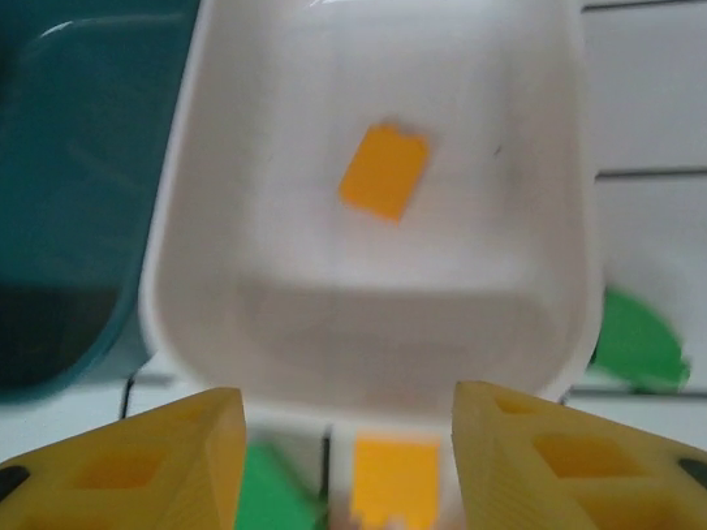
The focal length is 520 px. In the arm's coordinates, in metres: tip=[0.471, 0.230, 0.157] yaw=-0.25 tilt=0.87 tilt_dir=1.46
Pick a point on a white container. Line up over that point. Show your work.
White container: at (232, 100)
Going straight down, the gripper lands at: (386, 424)
Offset right in the image ≈ -0.071 m
Offset up in the image ≈ 0.153 m
Image right, in the arm's axes = (cos(yaw), sin(yaw)) = (cos(-0.25), sin(-0.25)) = (0.969, -0.247)
Image up, in the arm's axes = (-sin(yaw), cos(yaw)) = (0.247, 0.969)
Move = offset right × image right + offset up × image up = -0.071 × (0.969, -0.247) + 0.153 × (0.247, 0.969) = (-0.031, 0.166) m
Goal = tip + move = (0.471, 0.230) + (-0.031, 0.166) = (0.440, 0.396) m
Length of the move = √((-0.031)² + 0.166²) = 0.169 m
Lined up before the move (within 0.02 m)? 0.169 ≥ 0.02, so no
